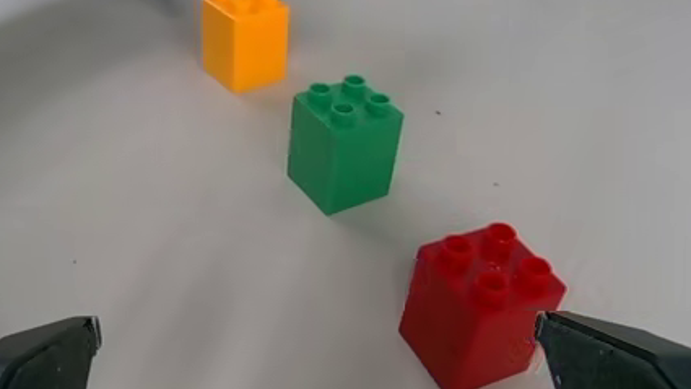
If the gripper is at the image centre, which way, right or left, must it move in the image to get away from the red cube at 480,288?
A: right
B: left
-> B: left
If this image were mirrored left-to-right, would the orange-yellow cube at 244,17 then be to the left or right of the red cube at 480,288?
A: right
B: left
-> A: right
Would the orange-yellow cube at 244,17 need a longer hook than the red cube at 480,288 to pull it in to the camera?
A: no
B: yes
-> B: yes
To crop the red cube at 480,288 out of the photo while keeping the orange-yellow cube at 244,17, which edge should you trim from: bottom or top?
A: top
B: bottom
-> B: bottom
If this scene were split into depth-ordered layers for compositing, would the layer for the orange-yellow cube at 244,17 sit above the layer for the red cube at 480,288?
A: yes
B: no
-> B: no
